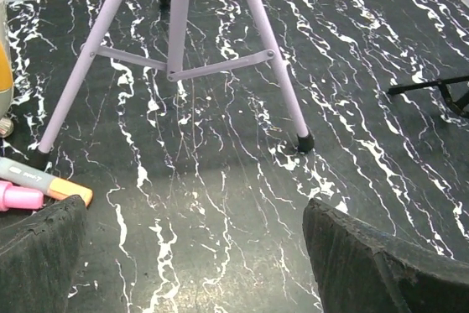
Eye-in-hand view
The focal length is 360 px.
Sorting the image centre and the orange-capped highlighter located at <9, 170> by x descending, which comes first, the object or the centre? the centre
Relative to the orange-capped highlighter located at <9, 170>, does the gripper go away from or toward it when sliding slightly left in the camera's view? toward
